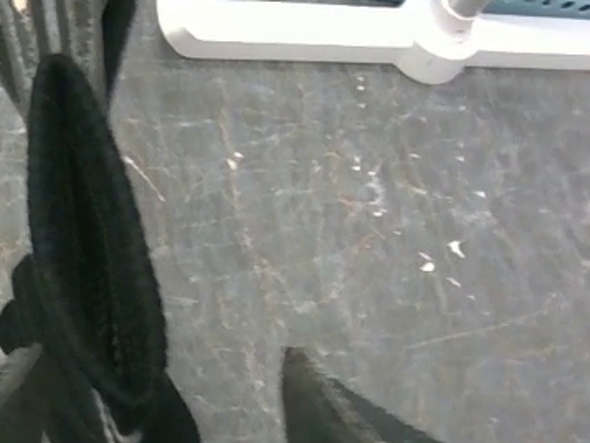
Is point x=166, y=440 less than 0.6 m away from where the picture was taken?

yes

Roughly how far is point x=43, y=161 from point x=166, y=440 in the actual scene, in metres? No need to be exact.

0.23 m

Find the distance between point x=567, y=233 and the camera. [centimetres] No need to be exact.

49 cm

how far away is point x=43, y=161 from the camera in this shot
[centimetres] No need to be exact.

13 cm

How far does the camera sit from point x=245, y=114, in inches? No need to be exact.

17 in

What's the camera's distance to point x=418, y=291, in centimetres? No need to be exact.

43 cm

